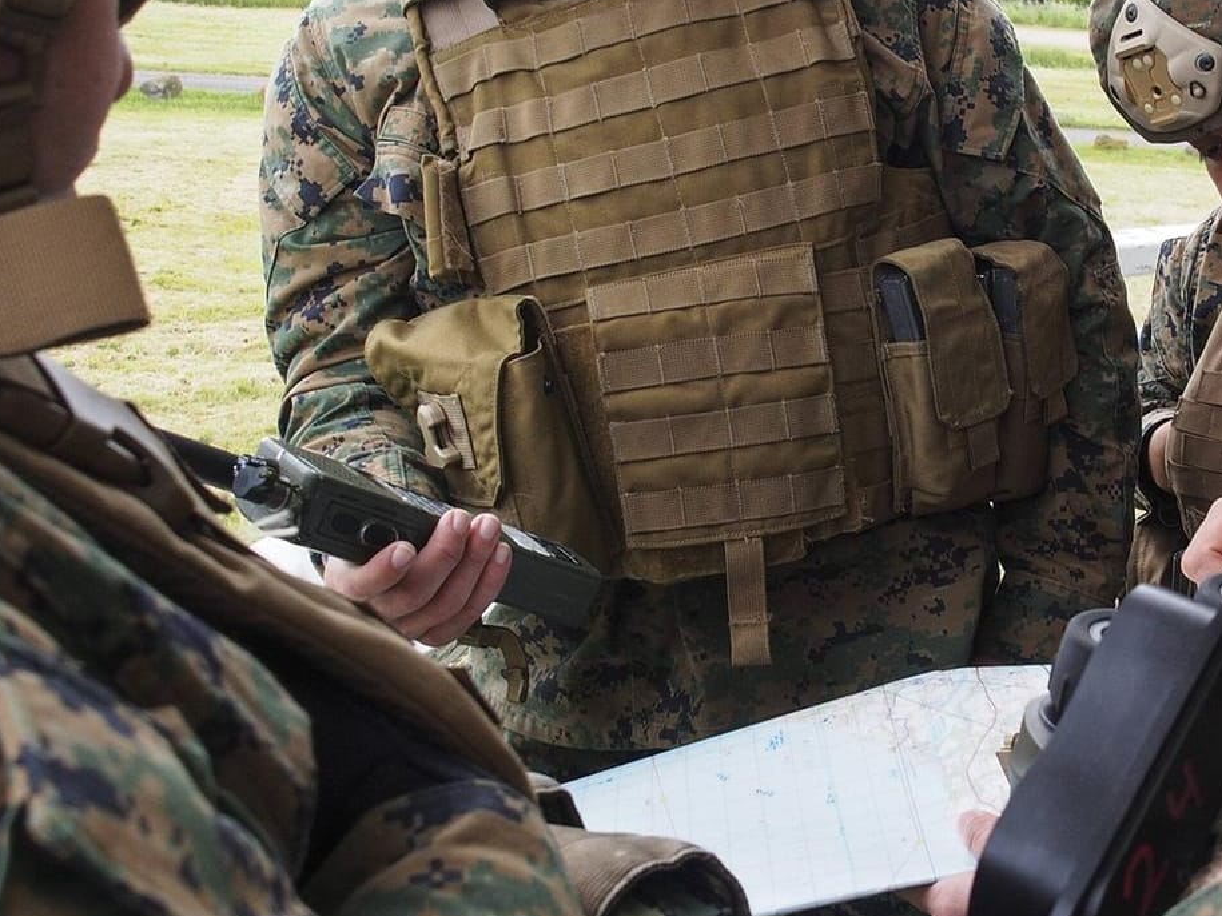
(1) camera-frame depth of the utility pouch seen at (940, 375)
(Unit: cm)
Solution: The camera is 129.6 centimeters from the utility pouch seen at (940, 375).
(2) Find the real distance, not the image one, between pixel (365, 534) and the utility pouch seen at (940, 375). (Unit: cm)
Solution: Approximately 37.7 centimeters.
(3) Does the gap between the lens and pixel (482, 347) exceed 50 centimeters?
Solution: Yes.
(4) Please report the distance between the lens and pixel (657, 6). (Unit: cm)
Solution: Pixel (657, 6) sits about 129.8 centimeters away.
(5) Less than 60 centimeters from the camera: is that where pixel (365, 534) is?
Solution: No.
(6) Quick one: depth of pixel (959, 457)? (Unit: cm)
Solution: Maybe 131.1 centimeters.
